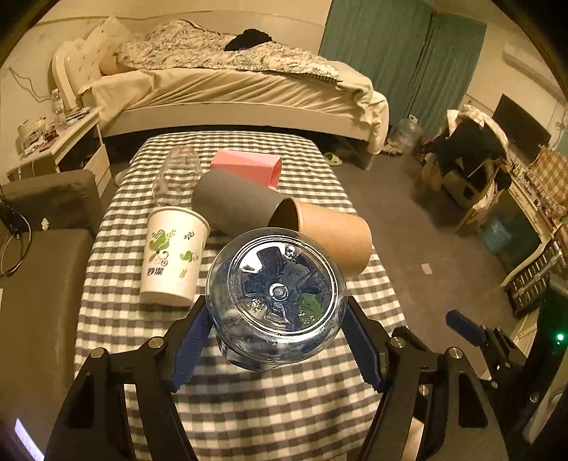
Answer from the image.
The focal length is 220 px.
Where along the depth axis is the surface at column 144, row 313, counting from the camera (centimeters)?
19.0 cm, roughly.
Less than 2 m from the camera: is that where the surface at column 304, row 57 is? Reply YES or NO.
YES
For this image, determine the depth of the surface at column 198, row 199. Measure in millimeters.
Looks like 236 mm.
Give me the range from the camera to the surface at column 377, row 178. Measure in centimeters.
Maybe 151.3 cm.
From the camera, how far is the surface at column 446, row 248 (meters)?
Roughly 1.188 m.
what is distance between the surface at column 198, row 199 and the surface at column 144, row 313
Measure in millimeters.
Roughly 140 mm in a straight line.
